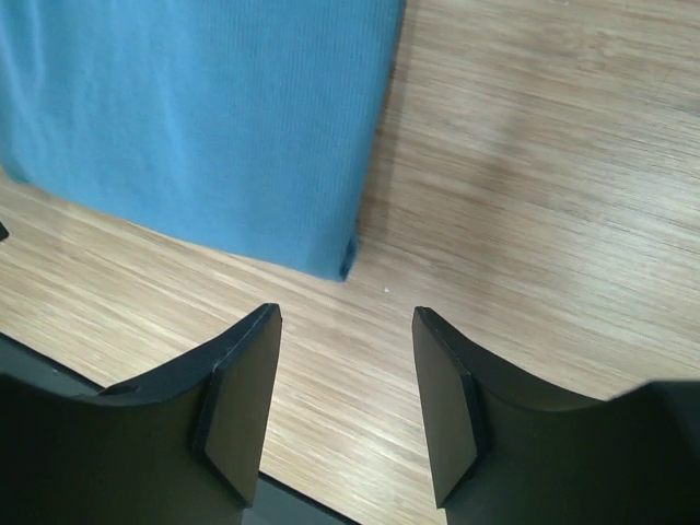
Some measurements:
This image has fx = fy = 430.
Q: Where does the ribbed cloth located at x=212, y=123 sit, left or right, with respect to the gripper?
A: Should be left.
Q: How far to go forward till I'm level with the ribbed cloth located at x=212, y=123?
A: 67 millimeters forward.
